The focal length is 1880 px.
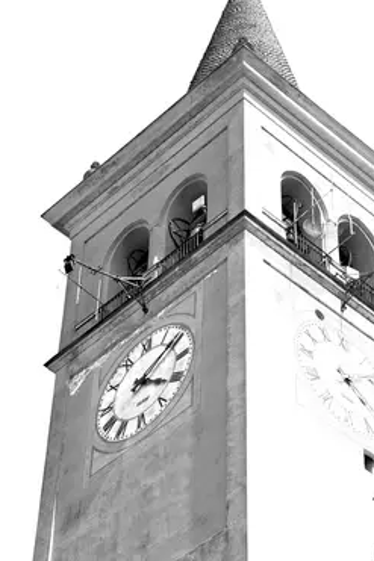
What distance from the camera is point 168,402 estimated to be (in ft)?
105

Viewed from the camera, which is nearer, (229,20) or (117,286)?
(117,286)

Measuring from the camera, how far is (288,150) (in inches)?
1453

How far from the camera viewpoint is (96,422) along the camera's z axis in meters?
33.8

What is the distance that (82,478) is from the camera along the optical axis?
3295 centimetres

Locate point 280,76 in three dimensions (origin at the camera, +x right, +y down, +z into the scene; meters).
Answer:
(1.85, -4.02, 37.12)

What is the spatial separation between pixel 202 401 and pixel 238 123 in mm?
7224

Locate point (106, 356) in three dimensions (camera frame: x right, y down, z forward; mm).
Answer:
(-1487, 1402, 34885)

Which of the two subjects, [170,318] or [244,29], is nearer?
[170,318]

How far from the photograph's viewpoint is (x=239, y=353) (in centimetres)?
3118

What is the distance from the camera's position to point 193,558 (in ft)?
94.7

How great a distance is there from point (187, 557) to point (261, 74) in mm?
11672

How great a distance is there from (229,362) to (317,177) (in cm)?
714

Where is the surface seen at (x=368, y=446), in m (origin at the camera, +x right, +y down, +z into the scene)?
(3.13, 2.86, 32.27)

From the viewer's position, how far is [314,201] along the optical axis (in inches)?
1448

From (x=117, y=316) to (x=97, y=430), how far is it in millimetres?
2569

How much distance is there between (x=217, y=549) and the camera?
28516 millimetres

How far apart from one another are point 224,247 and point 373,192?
5820 mm

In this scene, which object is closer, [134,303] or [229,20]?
[134,303]

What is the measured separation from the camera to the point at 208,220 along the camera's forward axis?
1389 inches

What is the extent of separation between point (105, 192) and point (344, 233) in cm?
518
